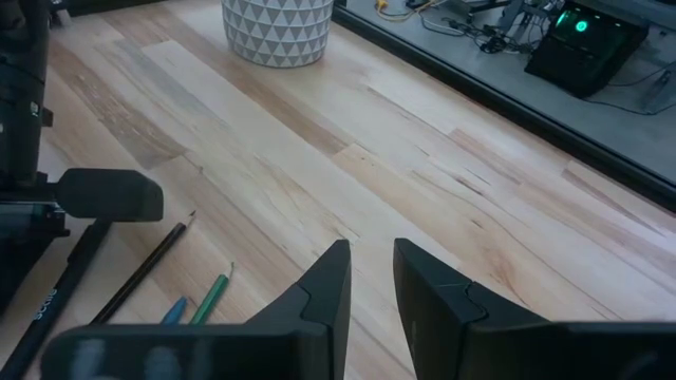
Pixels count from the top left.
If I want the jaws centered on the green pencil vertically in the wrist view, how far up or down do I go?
Jog 3.4 in down.
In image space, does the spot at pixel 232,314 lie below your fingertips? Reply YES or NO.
YES.
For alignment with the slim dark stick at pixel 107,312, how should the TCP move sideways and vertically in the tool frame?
Translate 5.9 in left and 3.4 in down.
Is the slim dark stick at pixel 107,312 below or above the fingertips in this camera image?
In the camera image, the slim dark stick at pixel 107,312 is below the fingertips.
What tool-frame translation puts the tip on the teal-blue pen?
The fingertips need to go 4.4 in left, 3.5 in down and 3.0 in forward.
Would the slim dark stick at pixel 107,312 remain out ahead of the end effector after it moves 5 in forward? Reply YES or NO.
NO
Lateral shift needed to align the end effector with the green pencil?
Roughly 3.7 in left.
